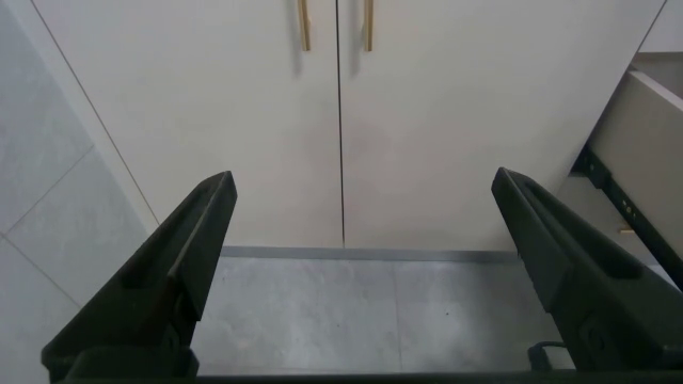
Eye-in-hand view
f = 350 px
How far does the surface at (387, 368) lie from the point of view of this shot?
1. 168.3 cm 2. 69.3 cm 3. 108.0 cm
2
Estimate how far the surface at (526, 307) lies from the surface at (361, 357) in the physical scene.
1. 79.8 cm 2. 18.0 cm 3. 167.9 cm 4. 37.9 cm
4
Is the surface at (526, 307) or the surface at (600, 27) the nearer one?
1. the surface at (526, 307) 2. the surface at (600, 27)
2
